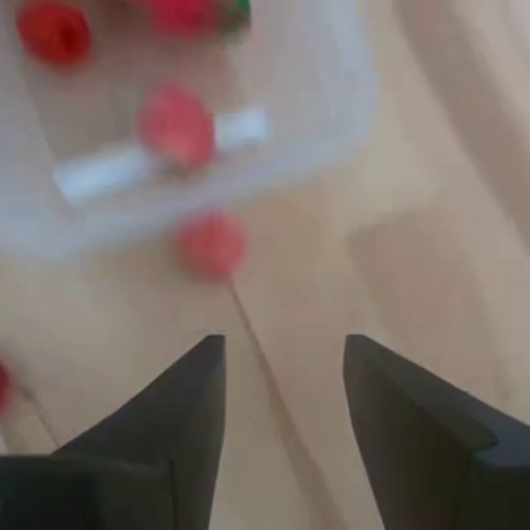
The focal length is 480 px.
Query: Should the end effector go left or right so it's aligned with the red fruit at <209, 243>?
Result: left
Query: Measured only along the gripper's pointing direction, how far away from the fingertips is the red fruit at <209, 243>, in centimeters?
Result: 6.1 cm
